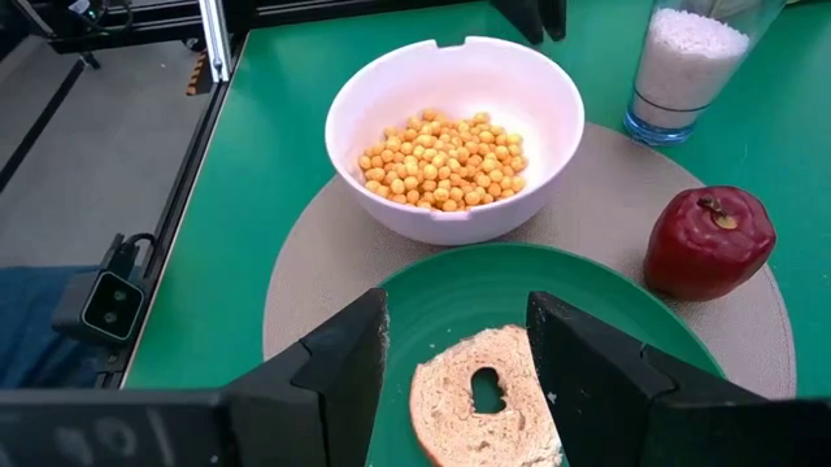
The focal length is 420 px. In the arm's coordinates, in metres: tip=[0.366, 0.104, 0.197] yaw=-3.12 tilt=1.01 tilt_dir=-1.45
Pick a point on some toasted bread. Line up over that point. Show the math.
Toasted bread: at (487, 397)
Where the gripper would land: (482, 442)
Error right in the picture ≈ 0.006 m
Error up in the picture ≈ 0.028 m
Picture right, in the arm's axes = (cos(yaw), sin(yaw)) = (cos(-3.12), sin(-3.12)) = (-1.000, -0.022)
Picture up, in the arm's axes = (-sin(yaw), cos(yaw)) = (0.022, -1.000)
Move = error right × picture right + error up × picture up = 0.006 × (-1.000, -0.022) + 0.028 × (0.022, -1.000) = (-0.005, -0.028) m
New position = tip + move = (0.366, 0.104) + (-0.005, -0.028) = (0.361, 0.076) m
Distance to move = √((-0.005)² + (-0.028)²) = 0.028 m
Lined up before moving (within 0.02 m)? 0.028 ≥ 0.02, so no
